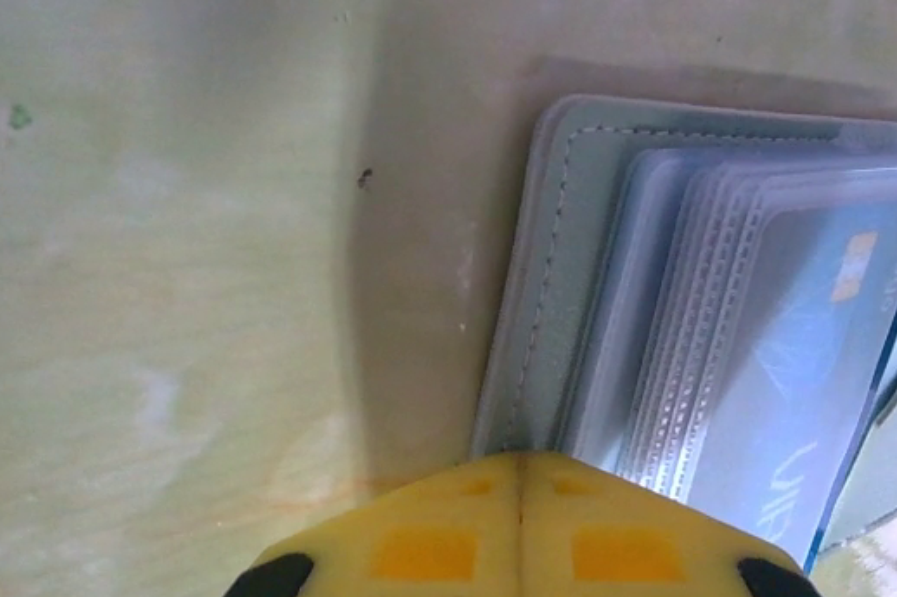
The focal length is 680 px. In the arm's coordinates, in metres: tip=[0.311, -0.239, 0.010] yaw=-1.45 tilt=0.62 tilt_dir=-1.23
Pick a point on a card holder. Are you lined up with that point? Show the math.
Card holder: pixel (556, 267)
Spot straight below the gripper: (520, 443)
Error right in the picture ≈ 0.003 m
Error up in the picture ≈ 0.028 m
Picture right, in the arm's axes = (cos(yaw), sin(yaw)) = (cos(-1.45), sin(-1.45)) = (0.121, -0.993)
Picture up, in the arm's axes = (-sin(yaw), cos(yaw)) = (0.993, 0.121)
Move = error right × picture right + error up × picture up = 0.003 × (0.121, -0.993) + 0.028 × (0.993, 0.121) = (0.028, 0.000) m
Target = tip + move = (0.311, -0.239) + (0.028, 0.000) = (0.339, -0.239) m
Distance to move = √(0.028² + 0.000²) = 0.028 m
Lined up (within 0.02 m)? 0.028 ≥ 0.02, so no
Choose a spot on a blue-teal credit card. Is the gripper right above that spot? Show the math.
Blue-teal credit card: pixel (806, 338)
Spot straight below the gripper: (520, 443)
Error right in the picture ≈ 0.046 m
Error up in the picture ≈ 0.007 m
Picture right, in the arm's axes = (cos(yaw), sin(yaw)) = (cos(-1.45), sin(-1.45)) = (0.121, -0.993)
Picture up, in the arm's axes = (-sin(yaw), cos(yaw)) = (0.993, 0.121)
Move = error right × picture right + error up × picture up = 0.046 × (0.121, -0.993) + 0.007 × (0.993, 0.121) = (0.013, -0.045) m
Target = tip + move = (0.311, -0.239) + (0.013, -0.045) = (0.324, -0.284) m
Distance to move = √(0.013² + (-0.045)²) = 0.047 m
Lined up (within 0.02 m)? 0.047 ≥ 0.02, so no
